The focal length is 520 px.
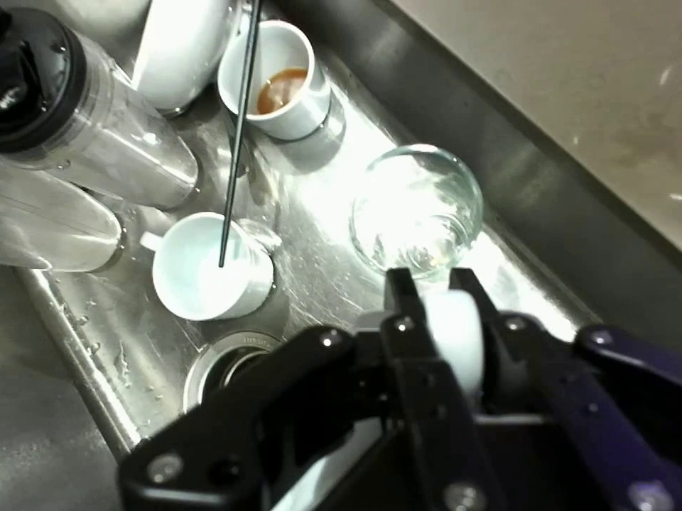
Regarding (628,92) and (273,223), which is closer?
(628,92)

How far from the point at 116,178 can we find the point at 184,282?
0.325 ft

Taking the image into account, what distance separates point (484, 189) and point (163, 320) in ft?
1.05

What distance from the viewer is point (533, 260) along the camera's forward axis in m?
0.41

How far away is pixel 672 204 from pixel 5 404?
47.8 centimetres

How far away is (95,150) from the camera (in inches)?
14.24

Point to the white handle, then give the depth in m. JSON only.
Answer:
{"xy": [456, 334], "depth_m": 0.133}

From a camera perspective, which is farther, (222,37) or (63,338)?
(63,338)

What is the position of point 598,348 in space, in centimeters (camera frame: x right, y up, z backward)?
(5.8, -2.1, -11.8)

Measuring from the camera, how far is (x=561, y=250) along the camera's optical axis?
1.160 feet

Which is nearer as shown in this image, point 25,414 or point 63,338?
point 25,414

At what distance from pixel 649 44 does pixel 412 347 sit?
0.693ft

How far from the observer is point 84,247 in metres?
0.49

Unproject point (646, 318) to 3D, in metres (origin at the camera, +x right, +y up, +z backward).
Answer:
(0.184, -0.038, -0.315)

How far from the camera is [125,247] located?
20.80 inches

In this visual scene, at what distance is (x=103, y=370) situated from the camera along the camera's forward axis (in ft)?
1.65

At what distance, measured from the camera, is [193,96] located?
461 millimetres

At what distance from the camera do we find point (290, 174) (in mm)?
492

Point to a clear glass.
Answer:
(417,209)
